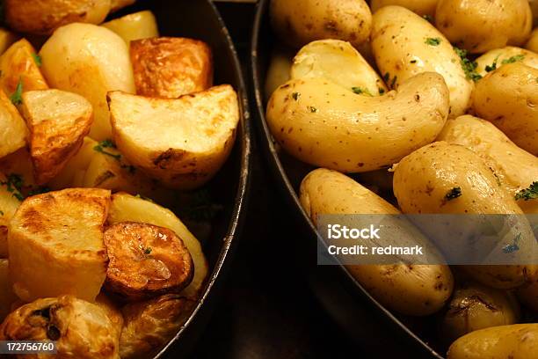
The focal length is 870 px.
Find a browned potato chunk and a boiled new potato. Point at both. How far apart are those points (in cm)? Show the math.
Browned potato chunk: pixel (54, 128), depth ~ 34.5 cm
Boiled new potato: pixel (357, 121), depth ~ 35.5 cm
Offset across the image ~ 12.1 cm
Depth offset = 35.5 - 34.5 = 1.0 cm
Total distance = sqrt(offset across the image**2 + depth offset**2) = sqrt(12.1**2 + 1.0**2) = 12.1 cm
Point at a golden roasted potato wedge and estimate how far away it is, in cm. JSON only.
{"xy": [177, 134], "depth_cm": 35.6}
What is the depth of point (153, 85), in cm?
38.3
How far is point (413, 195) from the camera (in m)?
0.33
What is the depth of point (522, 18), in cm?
40.8
